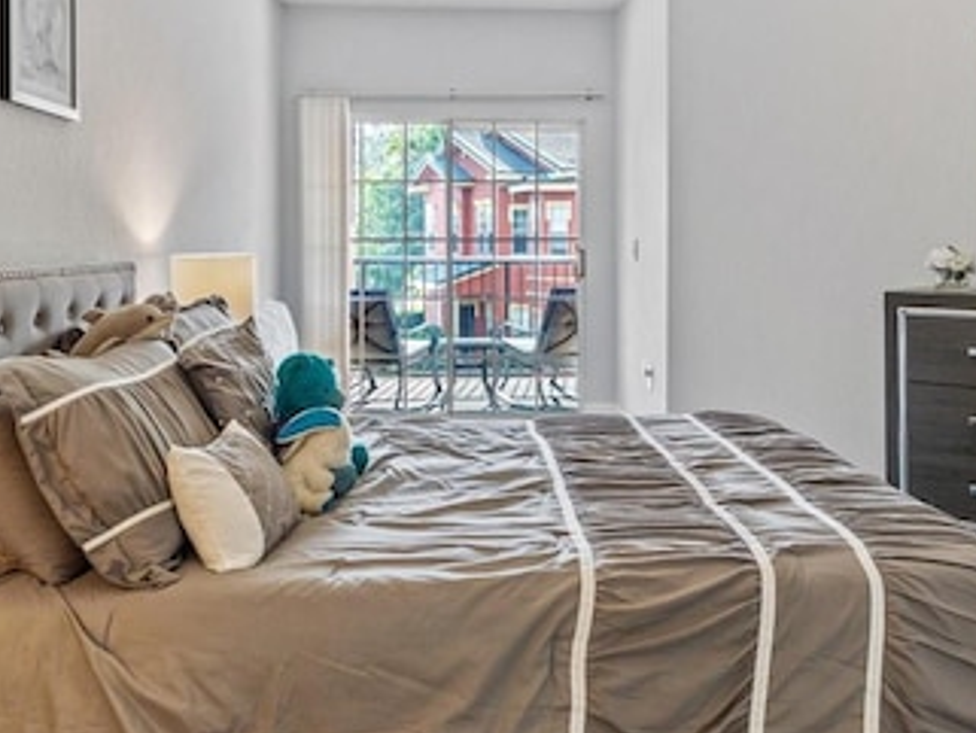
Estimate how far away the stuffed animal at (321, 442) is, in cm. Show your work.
Edges: (284, 357), (341, 499)
True size ≈ 33.2 cm
Apparent size = √((341 - 284)² + (499 - 357)²) = 153 px
Focal length ≈ 1000 px
Depth = focal length · true size / apparent size = 1000 · 33.2 / 153 = 217.0 cm
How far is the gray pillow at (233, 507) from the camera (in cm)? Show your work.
Edges: (207, 442), (259, 564)
True size ≈ 22.7 cm
Apparent size = √((259 - 207)² + (564 - 442)²) = 133 px
Depth = focal length · true size / apparent size = 1000 · 22.7 / 133 = 170.7 cm
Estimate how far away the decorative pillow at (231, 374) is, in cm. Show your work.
Edges: (184, 343), (268, 441)
True size ≈ 28.1 cm
Apparent size = √((268 - 184)² + (441 - 343)²) = 129 px
Depth = focal length · true size / apparent size = 1000 · 28.1 / 129 = 217.8 cm
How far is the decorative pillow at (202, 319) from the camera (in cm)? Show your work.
Edges: (164, 336), (228, 307)
True size ≈ 17.7 cm
Apparent size = √((228 - 164)² + (336 - 307)²) = 70 px
Depth = focal length · true size / apparent size = 1000 · 17.7 / 70 = 252.9 cm
